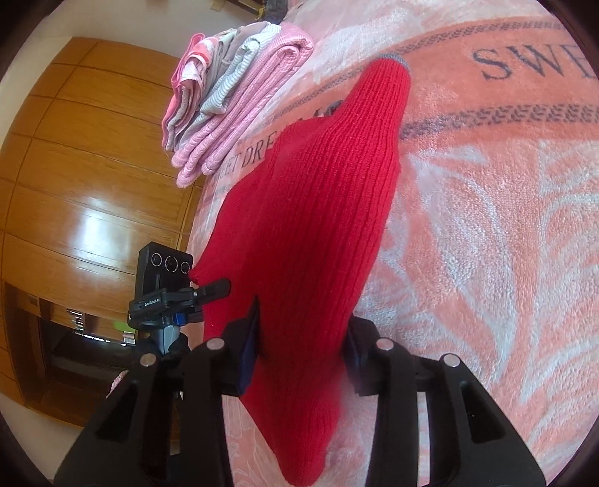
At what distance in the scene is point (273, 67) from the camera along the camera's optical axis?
32.1 cm

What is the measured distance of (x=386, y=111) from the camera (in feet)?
0.335

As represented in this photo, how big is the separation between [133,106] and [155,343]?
78.76 inches

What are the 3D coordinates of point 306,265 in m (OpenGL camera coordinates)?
(0.002, -0.008, -0.097)

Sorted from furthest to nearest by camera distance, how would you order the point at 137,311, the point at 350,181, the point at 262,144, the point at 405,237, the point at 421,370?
the point at 262,144 → the point at 137,311 → the point at 405,237 → the point at 350,181 → the point at 421,370

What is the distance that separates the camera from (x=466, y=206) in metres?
0.091

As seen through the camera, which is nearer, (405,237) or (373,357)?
(373,357)

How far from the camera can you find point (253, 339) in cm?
9.6

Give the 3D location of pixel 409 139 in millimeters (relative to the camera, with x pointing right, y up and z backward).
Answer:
(70, 69, -125)

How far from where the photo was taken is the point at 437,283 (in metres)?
0.097

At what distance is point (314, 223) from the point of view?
9.6cm

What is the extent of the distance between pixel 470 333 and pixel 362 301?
67 mm

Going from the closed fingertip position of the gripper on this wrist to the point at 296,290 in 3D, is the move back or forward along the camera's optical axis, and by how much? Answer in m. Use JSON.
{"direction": "back", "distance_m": 0.031}

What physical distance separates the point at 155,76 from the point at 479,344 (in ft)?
7.858

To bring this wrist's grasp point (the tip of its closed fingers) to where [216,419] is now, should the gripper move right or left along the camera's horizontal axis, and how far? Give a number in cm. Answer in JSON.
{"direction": "left", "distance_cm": 2.5}

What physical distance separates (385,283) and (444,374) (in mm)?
66

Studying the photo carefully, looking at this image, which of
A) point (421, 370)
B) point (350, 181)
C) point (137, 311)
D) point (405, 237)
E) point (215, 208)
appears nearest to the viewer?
point (421, 370)

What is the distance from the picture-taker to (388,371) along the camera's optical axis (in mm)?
66

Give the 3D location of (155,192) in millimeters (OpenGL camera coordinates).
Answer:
(-1092, 397, -1441)

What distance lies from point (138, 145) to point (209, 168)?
1.417 m

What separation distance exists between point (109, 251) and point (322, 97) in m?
1.736

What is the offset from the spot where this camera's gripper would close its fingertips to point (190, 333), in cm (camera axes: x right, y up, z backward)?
(-22.9, -14.4, -28.1)

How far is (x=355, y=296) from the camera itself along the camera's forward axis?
9.4 cm

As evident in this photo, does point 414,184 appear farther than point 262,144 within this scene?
No

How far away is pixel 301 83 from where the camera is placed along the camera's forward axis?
285mm

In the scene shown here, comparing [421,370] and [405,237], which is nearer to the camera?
[421,370]

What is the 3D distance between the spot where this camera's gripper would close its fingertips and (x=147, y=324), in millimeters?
221
